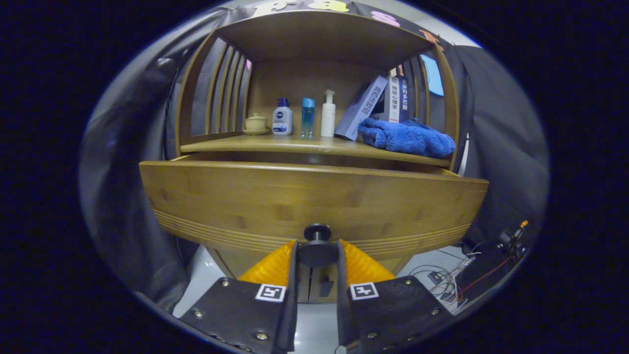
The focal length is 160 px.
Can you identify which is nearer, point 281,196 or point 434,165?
point 281,196

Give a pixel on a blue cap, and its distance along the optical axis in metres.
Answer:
(283, 103), 0.429 metres

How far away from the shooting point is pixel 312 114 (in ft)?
1.52

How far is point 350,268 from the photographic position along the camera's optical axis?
0.10m

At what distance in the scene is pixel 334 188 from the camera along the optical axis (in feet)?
0.46

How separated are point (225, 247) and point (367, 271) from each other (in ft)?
0.54

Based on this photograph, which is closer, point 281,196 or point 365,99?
point 281,196

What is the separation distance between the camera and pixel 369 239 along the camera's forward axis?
0.16 meters

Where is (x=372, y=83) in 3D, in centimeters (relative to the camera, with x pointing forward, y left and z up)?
(35.9, -15.7, 32.9)

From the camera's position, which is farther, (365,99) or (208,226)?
(365,99)

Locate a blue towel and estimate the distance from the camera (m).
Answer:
(405, 136), 0.228 m

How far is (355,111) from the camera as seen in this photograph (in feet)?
1.30

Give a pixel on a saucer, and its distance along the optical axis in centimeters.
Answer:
(256, 132), 44.5 centimeters

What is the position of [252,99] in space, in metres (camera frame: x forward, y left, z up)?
(0.488, 0.242, 0.359)

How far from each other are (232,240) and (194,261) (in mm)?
823

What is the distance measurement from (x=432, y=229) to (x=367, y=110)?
0.35 m

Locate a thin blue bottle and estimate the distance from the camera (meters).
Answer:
(308, 117), 0.461 meters

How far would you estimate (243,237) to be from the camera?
15.7cm

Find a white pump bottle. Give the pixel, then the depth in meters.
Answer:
(328,115), 0.466 meters

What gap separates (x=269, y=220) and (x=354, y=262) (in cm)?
9.1

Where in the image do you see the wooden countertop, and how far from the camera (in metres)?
(304, 144), 0.225 metres

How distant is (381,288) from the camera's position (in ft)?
0.20

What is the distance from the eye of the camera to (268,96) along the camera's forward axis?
48.7cm
